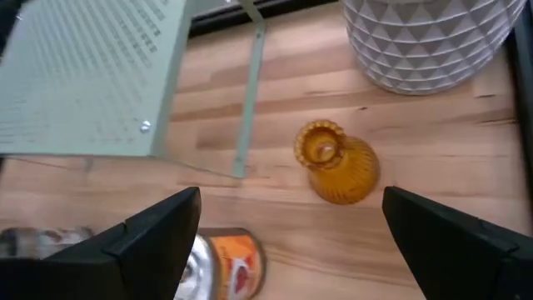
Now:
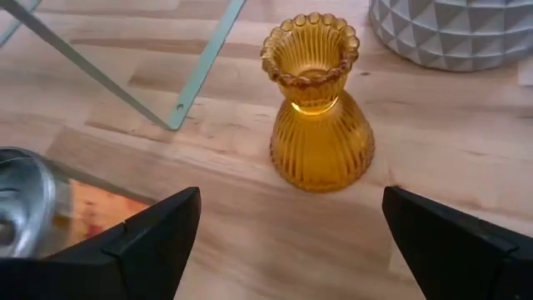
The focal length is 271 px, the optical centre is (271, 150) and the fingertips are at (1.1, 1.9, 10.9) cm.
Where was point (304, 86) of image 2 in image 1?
[322, 163]
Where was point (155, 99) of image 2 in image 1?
[218, 157]
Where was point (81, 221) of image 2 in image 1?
[224, 259]
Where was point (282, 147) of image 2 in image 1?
[318, 183]
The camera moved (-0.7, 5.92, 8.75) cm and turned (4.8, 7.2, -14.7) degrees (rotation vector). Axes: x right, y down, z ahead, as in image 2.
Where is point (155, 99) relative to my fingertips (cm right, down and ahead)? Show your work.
In image 1: (218, 157)
Lens distortion: small
Without the rotation = (218, 157) rotated by (-4.8, -7.2, 14.7) degrees = (179, 162)
Disparity in y = 162 − 99 = 63 px
Pixels from centre = 162 − 150 = 12 px
Depth = (focal length × move down − pixels from centre × move ahead) ÷ disparity = (271 × 5.92 − 12 × 8.75) ÷ 63 = (1604.32 − 105) ÷ 63 = 1499.32 ÷ 63 = 23.8 cm
Right of the camera = (x − centre x) × depth ÷ focal length = (155 − 271) × 23.8 ÷ 271 = -10.2 cm
Down from the camera = (y − centre y) × depth ÷ focal length = (99 − 150) × 23.8 ÷ 271 = -4.5 cm
Offset = (right, down, depth) − fingertips = (-10.2, -4.5, 23.8) − (1.1, 1.9, 10.9) = (-11.3, -6.4, 12.9) cm
Between the fingers? no
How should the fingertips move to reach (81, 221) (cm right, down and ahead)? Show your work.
In image 1: (224, 259)
Lens distortion: small
Without the rotation = (224, 259) rotated by (-4.8, -7.2, 14.7) degrees = (154, 269)
Disparity in x = 154 − 81 = 73 px
Pixels from centre = 154 − 271 = -117 px
Depth = (focal length × move right − pixels from centre × move ahead) ÷ disparity = (271 × (-0.7) − (-117) × 8.75) ÷ 73 = (-189.7 − (-1023.75)) ÷ 73 = 834.05 ÷ 73 = 11.4 cm
Right of the camera = (x − centre x) × depth ÷ focal length = (81 − 271) × 11.4 ÷ 271 = -8.0 cm
Down from the camera = (y − centre y) × depth ÷ focal length = (221 − 150) × 11.4 ÷ 271 = 3.0 cm
Offset = (right, down, depth) − fingertips = (-8.0, 3.0, 11.4) − (1.1, 1.9, 10.9) = (-9.1, 1.1, 0.5) cm
Between the fingers? no
